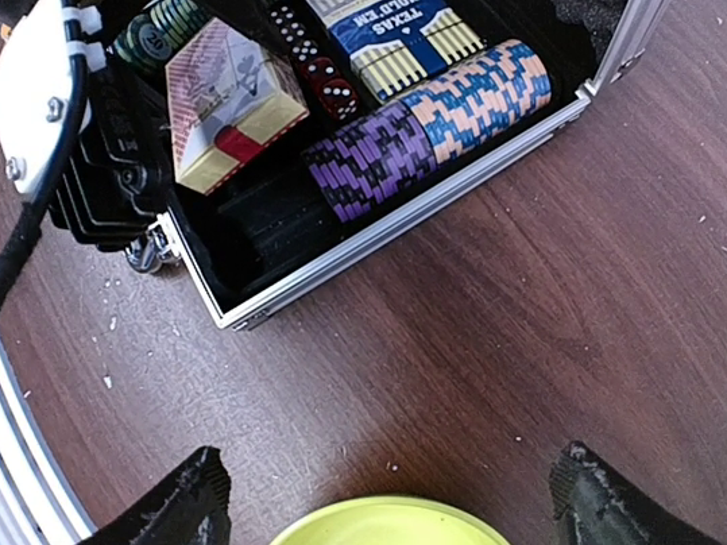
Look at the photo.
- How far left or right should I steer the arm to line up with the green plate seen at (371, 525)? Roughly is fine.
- Left: 7 mm.
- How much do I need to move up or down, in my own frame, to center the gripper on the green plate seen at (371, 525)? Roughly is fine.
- Down: 113 mm.
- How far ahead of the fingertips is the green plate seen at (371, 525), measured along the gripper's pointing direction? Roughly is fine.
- 50 mm.
